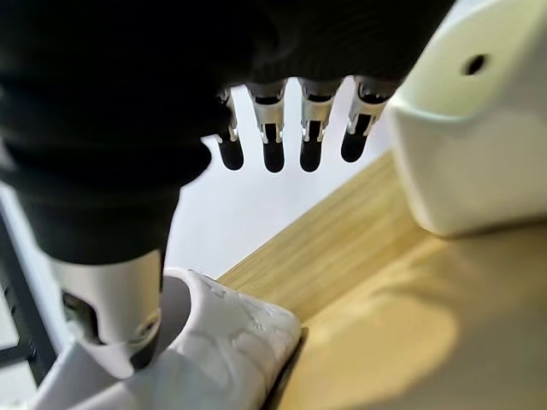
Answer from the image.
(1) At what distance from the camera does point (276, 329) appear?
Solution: 6.2 inches
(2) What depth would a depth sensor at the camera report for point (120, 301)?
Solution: 2.6 inches
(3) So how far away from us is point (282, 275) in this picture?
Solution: 9.0 inches
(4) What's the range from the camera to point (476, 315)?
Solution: 3.1 inches
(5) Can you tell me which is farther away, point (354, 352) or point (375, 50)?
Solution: Point (354, 352)
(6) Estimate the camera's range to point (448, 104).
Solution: 5.9 inches
